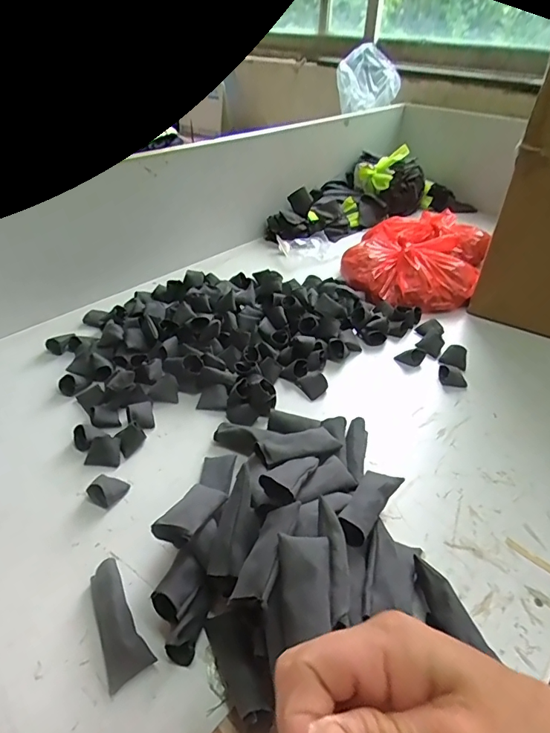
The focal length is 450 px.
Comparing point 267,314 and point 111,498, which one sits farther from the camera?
point 267,314

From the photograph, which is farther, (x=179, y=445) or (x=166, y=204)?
(x=166, y=204)

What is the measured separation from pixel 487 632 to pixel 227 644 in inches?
9.75

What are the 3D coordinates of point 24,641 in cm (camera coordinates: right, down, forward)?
(-22.9, 25.2, 41.5)

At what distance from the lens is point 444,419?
65.9 centimetres

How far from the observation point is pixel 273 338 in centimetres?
75.5

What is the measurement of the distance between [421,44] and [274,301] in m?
1.151

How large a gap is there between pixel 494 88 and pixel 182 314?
1.143 m

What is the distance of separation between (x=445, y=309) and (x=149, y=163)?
0.775m

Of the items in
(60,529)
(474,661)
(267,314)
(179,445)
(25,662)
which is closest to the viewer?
(474,661)

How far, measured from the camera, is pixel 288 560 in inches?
14.40

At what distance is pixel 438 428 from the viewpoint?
2.124ft

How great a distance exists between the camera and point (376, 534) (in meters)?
0.449

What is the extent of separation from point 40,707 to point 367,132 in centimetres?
138.1

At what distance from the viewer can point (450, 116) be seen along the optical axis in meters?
1.204

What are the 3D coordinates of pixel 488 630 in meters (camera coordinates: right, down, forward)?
(0.205, 0.253, 0.435)

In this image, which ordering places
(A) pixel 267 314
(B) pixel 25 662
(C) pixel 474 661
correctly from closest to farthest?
(C) pixel 474 661
(B) pixel 25 662
(A) pixel 267 314

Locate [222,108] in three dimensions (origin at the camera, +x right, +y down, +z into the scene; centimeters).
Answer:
(-21.5, -105.5, 186.0)

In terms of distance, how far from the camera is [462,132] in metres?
1.187

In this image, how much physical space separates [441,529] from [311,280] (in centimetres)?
56.5

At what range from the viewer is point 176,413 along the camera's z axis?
0.658 meters

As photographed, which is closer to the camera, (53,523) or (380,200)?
(53,523)

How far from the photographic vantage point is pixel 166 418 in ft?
2.122
